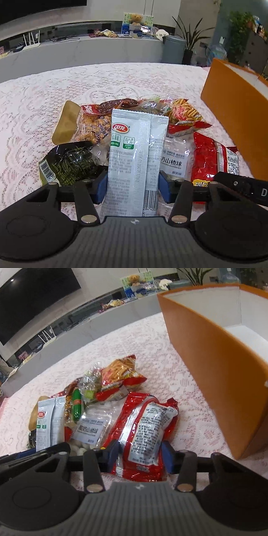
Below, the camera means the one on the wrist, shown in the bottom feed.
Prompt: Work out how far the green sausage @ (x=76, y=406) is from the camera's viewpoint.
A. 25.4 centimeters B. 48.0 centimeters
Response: A

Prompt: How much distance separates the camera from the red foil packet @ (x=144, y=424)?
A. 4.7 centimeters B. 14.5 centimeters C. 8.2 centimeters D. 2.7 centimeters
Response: B

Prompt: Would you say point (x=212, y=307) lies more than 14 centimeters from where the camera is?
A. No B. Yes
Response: B

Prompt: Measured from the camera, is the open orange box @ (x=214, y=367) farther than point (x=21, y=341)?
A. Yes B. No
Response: B

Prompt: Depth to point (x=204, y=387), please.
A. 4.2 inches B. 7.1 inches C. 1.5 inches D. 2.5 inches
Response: B

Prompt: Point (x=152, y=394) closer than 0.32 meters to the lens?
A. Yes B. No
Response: A

